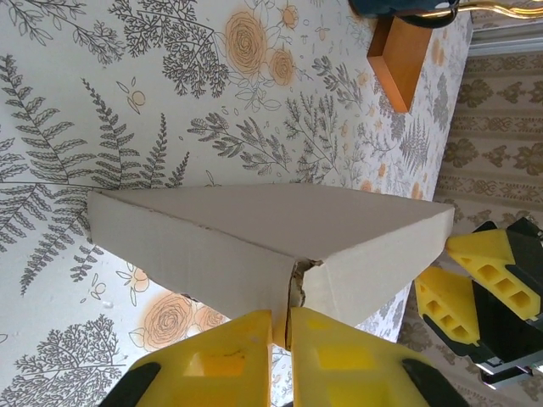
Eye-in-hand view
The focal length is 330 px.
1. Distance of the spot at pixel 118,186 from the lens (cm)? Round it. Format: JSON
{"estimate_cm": 18}
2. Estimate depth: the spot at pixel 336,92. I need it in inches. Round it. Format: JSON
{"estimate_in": 13}
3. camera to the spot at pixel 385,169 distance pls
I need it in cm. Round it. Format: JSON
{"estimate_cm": 46}
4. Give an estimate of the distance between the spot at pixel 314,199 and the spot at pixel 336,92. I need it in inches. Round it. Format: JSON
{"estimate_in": 7}
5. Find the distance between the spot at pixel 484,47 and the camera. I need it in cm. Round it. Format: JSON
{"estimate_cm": 73}
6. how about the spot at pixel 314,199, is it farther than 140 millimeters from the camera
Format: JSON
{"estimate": true}
